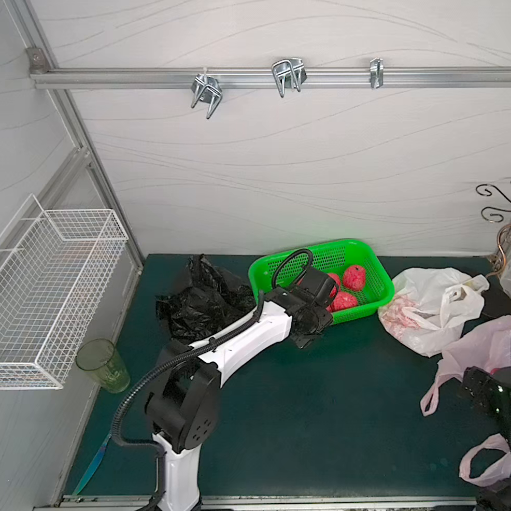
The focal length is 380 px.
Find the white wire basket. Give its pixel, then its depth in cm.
(19, 320), 69.6 cm
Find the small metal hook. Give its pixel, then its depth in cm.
(376, 76), 80.2 cm
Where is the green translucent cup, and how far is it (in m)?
(99, 355), 0.857 m
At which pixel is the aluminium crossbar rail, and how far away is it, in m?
(40, 76), 0.786 m
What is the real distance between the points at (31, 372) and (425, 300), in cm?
88.6
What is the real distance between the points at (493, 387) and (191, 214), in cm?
92.3
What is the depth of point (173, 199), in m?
1.08
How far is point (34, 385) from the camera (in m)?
0.60
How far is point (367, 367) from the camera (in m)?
1.02
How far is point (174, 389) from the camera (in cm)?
53.2
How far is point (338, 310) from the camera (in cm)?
103.6
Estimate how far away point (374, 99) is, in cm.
89.5
